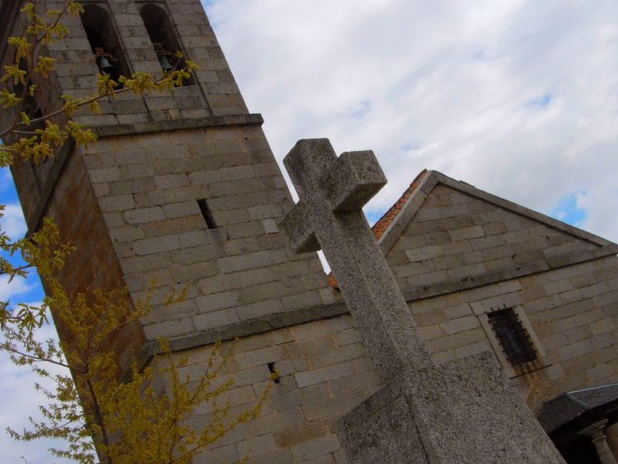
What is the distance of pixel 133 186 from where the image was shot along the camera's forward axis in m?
11.0

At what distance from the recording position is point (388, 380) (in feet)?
14.1

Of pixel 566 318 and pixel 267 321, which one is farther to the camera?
pixel 566 318

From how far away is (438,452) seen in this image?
12.1 feet

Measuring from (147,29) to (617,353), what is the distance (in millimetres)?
9723

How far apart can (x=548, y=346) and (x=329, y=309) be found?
3.84 m

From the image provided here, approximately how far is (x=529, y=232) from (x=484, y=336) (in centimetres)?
242

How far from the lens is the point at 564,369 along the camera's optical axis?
1217 cm

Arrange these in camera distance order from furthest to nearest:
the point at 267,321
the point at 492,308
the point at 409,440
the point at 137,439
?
the point at 492,308
the point at 267,321
the point at 137,439
the point at 409,440

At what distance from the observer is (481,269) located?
1260 centimetres

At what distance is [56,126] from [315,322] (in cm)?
559

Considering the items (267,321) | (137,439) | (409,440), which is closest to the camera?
(409,440)

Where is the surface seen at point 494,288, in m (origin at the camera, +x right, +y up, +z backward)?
(2.97, -0.90, -12.49)

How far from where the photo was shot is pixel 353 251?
4.65 meters

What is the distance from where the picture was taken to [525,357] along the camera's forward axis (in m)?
12.2

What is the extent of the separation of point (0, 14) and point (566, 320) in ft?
35.3

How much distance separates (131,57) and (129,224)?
3453 mm

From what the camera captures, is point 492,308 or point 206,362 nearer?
point 206,362

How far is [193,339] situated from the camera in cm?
985

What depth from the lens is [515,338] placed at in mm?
12299

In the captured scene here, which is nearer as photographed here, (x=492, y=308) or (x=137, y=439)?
(x=137, y=439)

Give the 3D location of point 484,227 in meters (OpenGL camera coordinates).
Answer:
(2.94, 0.07, -13.06)

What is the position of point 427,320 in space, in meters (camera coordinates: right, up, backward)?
(1.77, -1.31, -11.65)
